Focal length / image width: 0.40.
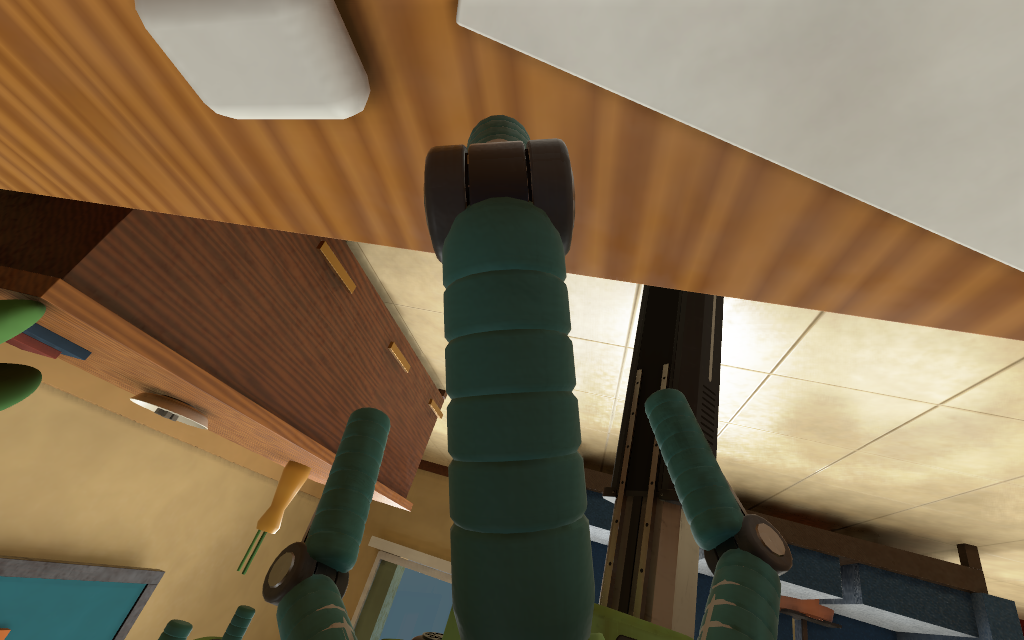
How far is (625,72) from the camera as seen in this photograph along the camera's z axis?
176 millimetres

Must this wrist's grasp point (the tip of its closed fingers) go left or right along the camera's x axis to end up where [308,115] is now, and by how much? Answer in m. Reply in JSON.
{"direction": "left", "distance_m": 0.101}

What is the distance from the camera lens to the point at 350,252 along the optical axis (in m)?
1.879

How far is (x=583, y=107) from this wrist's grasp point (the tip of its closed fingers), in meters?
0.131

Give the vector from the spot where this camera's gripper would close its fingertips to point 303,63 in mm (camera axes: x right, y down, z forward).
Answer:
(-91, -119, 57)

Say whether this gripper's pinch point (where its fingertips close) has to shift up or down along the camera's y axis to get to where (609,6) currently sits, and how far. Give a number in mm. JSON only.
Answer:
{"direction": "up", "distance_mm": 121}

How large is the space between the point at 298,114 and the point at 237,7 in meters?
0.047

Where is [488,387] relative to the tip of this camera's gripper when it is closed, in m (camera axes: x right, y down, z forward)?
(-0.002, -0.001, -0.092)

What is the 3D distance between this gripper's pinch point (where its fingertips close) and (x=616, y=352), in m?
2.002

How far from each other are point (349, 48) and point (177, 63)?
8.9 centimetres

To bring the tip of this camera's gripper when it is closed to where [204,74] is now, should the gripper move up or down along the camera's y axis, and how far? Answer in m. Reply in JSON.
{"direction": "up", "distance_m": 0.125}

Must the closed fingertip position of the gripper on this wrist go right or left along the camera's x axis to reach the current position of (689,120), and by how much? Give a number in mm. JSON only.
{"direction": "right", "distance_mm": 75}

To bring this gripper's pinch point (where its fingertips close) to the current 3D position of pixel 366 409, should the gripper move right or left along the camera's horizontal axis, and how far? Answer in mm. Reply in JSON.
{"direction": "left", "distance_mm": 48}

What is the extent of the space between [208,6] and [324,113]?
0.182 feet

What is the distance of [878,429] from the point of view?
198.0cm

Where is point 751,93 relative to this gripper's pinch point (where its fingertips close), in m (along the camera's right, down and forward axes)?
(0.093, -0.095, 0.037)

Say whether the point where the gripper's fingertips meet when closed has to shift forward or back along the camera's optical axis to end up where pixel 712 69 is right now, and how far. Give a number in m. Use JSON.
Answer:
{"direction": "forward", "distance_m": 0.034}

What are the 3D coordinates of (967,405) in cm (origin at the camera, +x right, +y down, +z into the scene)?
(172.9, 32.5, 165.9)

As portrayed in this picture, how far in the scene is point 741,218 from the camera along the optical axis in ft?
0.749

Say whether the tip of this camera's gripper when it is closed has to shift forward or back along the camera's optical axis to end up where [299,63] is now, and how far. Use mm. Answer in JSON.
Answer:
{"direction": "forward", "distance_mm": 58}
